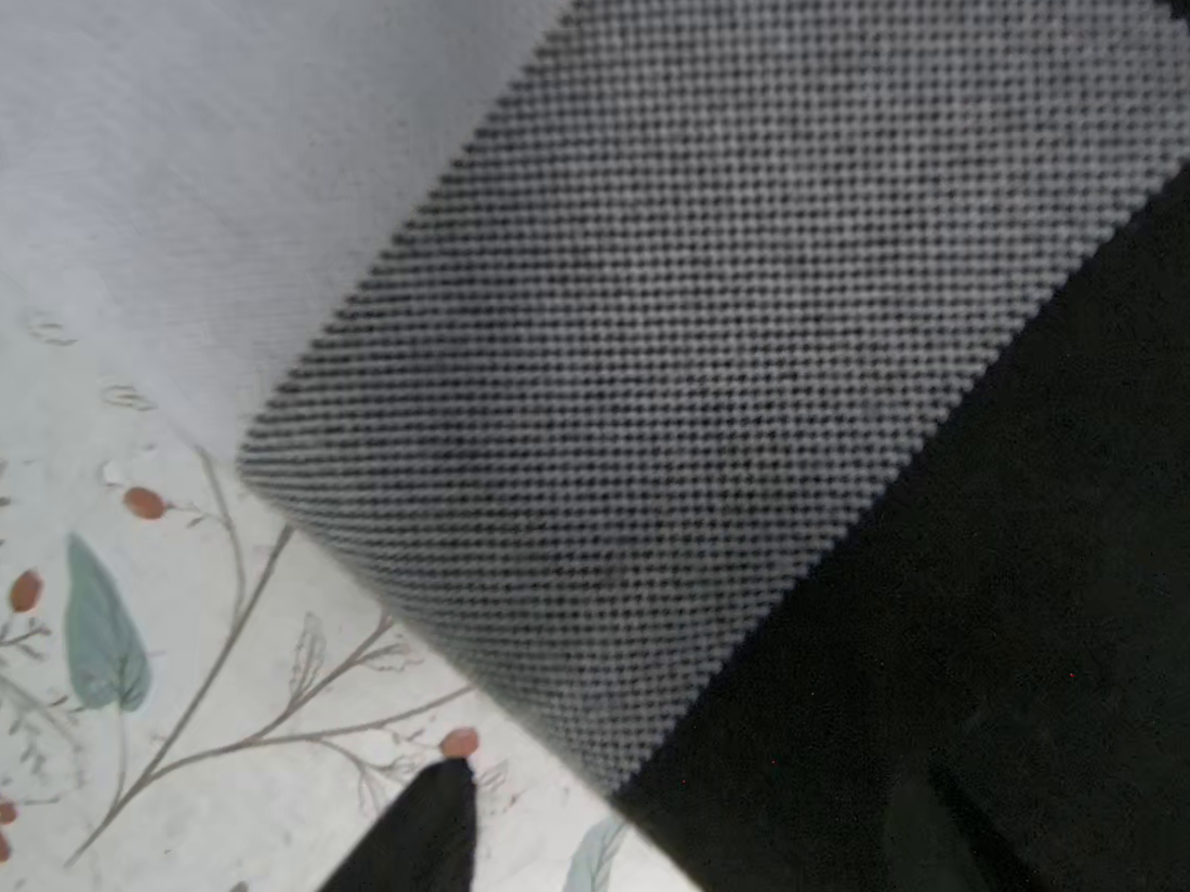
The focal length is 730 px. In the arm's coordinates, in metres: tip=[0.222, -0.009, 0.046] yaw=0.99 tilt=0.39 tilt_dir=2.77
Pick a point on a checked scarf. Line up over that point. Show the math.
Checked scarf: at (751, 256)
Where the gripper would land: (708, 717)
Offset right in the image ≈ 0.006 m
Offset up in the image ≈ 0.067 m
Image right, in the arm's axes = (cos(yaw), sin(yaw)) = (cos(0.99), sin(0.99)) = (0.549, 0.836)
Image up, in the arm's axes = (-sin(yaw), cos(yaw)) = (-0.836, 0.549)
Move = offset right · image right + offset up · image up = 0.006 · (0.549, 0.836) + 0.067 · (-0.836, 0.549) = (-0.053, 0.042) m
Target = tip + move = (0.222, -0.009) + (-0.053, 0.042) = (0.169, 0.033) m
Distance to move = √((-0.053)² + 0.042²) = 0.068 m
Lined up to begin with (within 0.02 m)? 0.068 ≥ 0.02, so no
